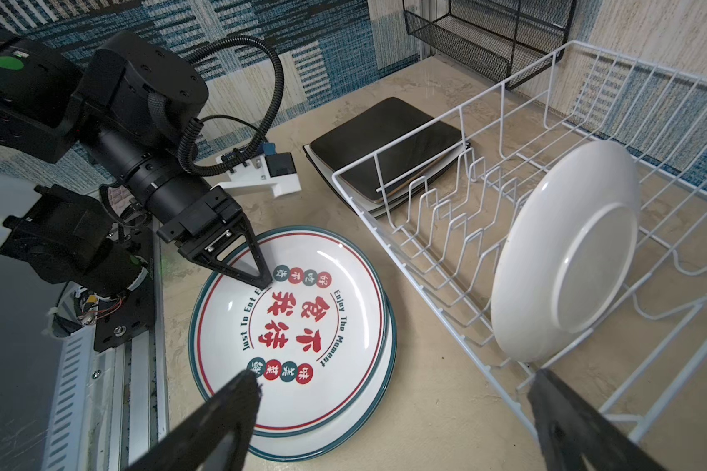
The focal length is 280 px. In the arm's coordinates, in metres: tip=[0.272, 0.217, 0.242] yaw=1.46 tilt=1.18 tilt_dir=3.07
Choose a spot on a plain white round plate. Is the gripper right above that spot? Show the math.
Plain white round plate: at (309, 445)
Where the gripper would land: (419, 451)
Offset right in the image ≈ -0.099 m
Offset up in the image ≈ 0.004 m
Image right, in the arm's axes = (cos(yaw), sin(yaw)) = (cos(1.46), sin(1.46)) = (0.111, 0.994)
Image up, in the arm's axes = (-sin(yaw), cos(yaw)) = (-0.994, 0.111)
Move = offset right * image right + offset up * image up = -0.099 * (0.111, 0.994) + 0.004 * (-0.994, 0.111) = (-0.015, -0.098) m
Goal = tip + move = (0.272, 0.217) + (-0.015, -0.098) = (0.257, 0.119) m
Distance to move = sqrt((-0.015)^2 + (-0.098)^2) = 0.099 m
Lined up (within 0.02 m)? 0.099 >= 0.02, so no
